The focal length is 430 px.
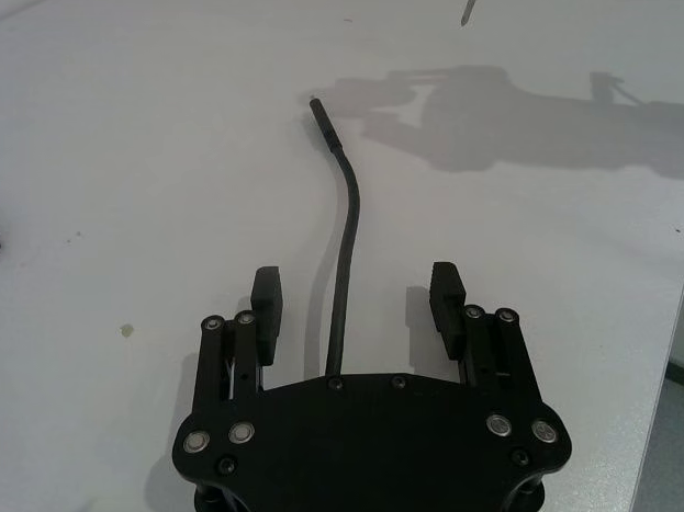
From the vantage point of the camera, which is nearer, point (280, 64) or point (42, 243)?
point (42, 243)

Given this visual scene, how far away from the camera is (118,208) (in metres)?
0.224

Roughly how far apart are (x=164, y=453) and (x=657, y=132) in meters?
0.298

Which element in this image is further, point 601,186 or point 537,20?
point 537,20

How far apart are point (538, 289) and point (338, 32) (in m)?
0.248

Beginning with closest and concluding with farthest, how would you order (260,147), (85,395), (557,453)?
(557,453) < (85,395) < (260,147)

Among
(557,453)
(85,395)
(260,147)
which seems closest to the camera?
(557,453)

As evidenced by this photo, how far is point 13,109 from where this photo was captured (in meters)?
0.279

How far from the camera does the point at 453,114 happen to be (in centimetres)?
25.9

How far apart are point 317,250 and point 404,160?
0.245 feet

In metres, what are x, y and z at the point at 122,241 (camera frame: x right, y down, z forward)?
(-0.108, -0.007, 0.211)

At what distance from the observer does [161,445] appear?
15.7cm

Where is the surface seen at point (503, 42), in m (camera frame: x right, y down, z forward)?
(0.116, -0.154, 0.310)

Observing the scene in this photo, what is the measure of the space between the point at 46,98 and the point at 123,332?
201mm

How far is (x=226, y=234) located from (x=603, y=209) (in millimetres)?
185

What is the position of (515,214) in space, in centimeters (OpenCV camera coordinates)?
(8.5, -2.0, 21.0)

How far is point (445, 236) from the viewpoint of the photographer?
204 millimetres

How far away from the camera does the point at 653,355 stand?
165 millimetres

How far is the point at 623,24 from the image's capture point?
31.9 centimetres

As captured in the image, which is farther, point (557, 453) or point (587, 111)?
point (587, 111)

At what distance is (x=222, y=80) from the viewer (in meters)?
0.289

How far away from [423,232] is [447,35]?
0.630 ft

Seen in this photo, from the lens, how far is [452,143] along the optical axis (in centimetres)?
24.3
